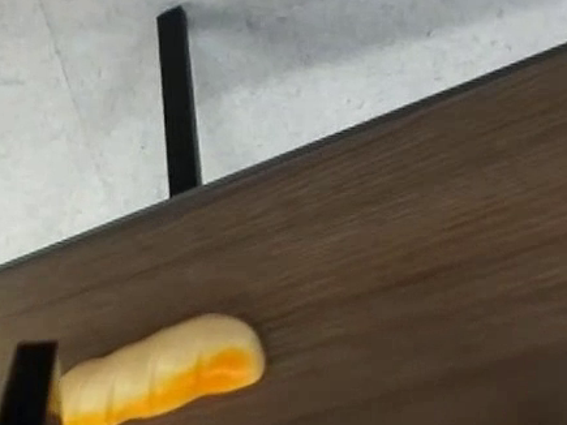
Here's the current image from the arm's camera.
How far off is the surface at (554, 65) from the surface at (389, 33), in m? Format: JSON
Answer:
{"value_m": 0.758}
Give me the range from the camera to the surface at (538, 3). Give it in m. Format: JSON
Answer:
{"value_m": 1.086}
camera distance: the surface at (389, 33) less than the surface at (164, 205)? Format: JSON
Answer:
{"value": false}
Say which is more distant from the camera: the surface at (124, 209) or the surface at (412, 312). Format: JSON
Answer:
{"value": "surface at (124, 209)"}
Compute the depth of the surface at (207, 353) in camera coordinates. Give it in m. Format: JSON
Answer:
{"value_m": 0.404}
Distance from the surface at (412, 312) to the surface at (164, 205), in m? Format: JSON
Answer:
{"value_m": 0.112}
How far from the camera would you say the surface at (554, 65) is, in m? Format: JSON
Answer:
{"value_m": 0.367}
